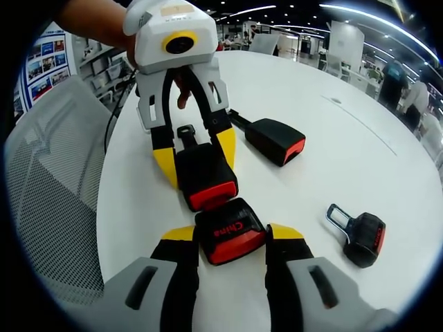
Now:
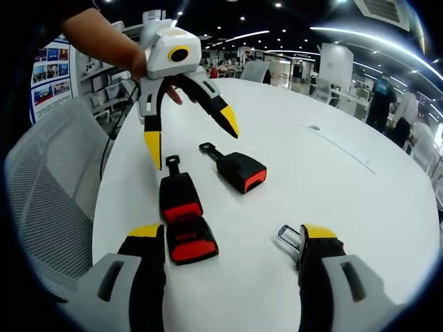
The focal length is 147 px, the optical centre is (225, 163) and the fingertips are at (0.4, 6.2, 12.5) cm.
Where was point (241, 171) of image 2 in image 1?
[279, 140]
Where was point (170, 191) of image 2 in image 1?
[194, 167]
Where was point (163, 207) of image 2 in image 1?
[187, 190]
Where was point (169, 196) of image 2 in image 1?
[193, 175]
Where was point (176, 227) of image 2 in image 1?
[210, 216]
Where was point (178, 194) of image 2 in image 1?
[205, 172]
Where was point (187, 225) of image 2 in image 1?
[226, 214]
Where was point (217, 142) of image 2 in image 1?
[239, 109]
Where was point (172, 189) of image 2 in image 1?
[196, 165]
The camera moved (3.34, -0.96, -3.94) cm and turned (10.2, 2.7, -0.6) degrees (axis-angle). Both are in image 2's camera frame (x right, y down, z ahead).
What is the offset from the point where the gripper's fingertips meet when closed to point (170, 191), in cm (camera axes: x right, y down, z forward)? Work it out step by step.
Match in image 1: (194, 167)
Lens distortion: too large to triangulate
Estimated depth ≈ 17.3 cm
Right of the camera ≈ -6.9 cm
Down from the camera ≈ 3.4 cm
Offset = (right, down, depth) - fingertips = (-6.9, 3.4, 17.3) - (0.4, 6.2, 12.5) = (-7.3, -2.8, 4.8) cm
Between the fingers? no
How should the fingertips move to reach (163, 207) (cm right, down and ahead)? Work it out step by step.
Match in image 1: (187, 190)
Lens distortion: too large to triangulate
Estimated depth ≈ 15.1 cm
Right of the camera ≈ -7.0 cm
Down from the camera ≈ 4.9 cm
Offset = (right, down, depth) - fingertips = (-7.0, 4.9, 15.1) - (0.4, 6.2, 12.5) = (-7.4, -1.3, 2.6) cm
Between the fingers? no
